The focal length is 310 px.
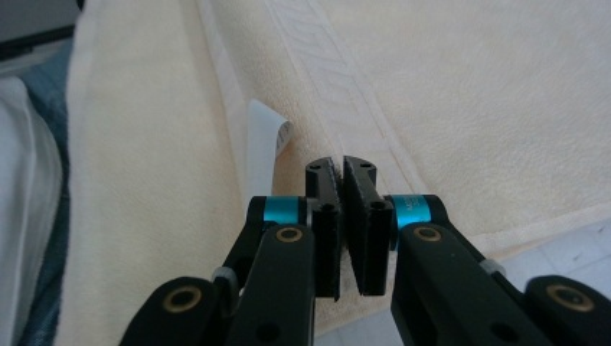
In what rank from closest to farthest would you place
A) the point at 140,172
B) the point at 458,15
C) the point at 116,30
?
1. the point at 140,172
2. the point at 458,15
3. the point at 116,30

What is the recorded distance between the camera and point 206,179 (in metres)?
0.162

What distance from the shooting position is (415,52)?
0.642 feet

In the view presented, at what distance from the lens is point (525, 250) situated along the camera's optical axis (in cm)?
13.4

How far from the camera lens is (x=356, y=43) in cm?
20.1

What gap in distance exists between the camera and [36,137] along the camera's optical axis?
0.247 meters

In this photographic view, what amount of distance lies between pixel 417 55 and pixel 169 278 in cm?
18.4

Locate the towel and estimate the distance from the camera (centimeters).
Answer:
(469, 92), 17.7 centimeters

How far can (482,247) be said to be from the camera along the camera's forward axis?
0.136 metres

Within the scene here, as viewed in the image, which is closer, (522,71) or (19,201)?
(522,71)

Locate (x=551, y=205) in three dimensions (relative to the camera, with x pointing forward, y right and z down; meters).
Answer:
(0.143, 0.113, 0.015)

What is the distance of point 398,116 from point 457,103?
0.034 m

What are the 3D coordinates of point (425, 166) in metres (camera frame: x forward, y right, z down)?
(0.157, 0.061, -0.003)

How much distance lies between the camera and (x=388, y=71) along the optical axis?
191 mm

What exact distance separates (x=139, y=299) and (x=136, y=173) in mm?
71

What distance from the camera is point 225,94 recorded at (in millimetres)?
181

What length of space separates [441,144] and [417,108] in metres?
0.026

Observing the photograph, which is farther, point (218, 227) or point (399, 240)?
point (218, 227)

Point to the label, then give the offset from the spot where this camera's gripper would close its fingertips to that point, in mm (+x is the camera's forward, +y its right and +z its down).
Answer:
[262,136], offset (34, -28, -23)
